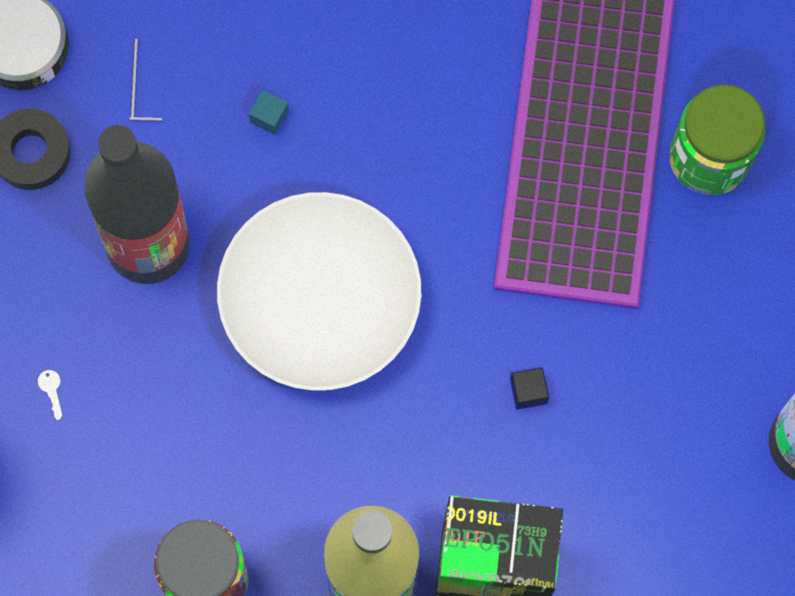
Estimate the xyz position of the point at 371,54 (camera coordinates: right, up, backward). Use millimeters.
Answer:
(-24, 223, -2364)

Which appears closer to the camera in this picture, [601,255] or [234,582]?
[234,582]

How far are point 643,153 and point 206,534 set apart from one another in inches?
21.31

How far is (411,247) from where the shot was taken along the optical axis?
7.612ft

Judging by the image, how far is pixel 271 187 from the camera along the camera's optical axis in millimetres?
2332

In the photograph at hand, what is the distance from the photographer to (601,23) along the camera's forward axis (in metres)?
2.359

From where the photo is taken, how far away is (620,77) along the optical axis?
2.344 metres

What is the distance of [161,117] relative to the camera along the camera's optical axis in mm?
2344

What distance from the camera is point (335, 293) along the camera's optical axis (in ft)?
7.561

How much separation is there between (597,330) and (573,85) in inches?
8.90

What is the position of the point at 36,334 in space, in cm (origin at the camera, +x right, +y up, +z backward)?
(-32.2, -3.2, -229.6)

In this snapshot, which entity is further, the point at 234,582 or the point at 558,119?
the point at 558,119

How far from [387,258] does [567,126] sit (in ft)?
0.680

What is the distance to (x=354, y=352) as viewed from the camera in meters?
2.285

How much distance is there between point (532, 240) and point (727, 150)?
0.647 feet

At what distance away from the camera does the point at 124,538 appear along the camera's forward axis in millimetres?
2253
